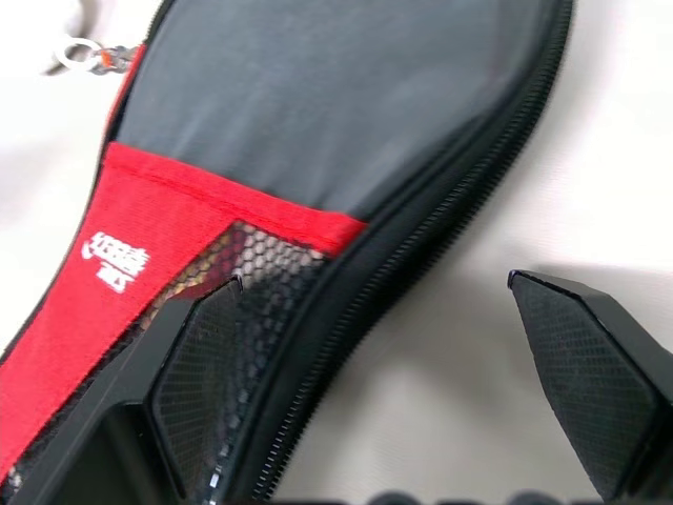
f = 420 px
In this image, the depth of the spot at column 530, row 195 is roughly 4 inches.
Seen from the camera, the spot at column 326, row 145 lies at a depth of 5 inches.
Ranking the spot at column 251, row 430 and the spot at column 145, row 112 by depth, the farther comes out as the spot at column 145, row 112.
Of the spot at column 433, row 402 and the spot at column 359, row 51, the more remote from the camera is the spot at column 359, row 51.
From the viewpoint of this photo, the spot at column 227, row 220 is 5 inches away.
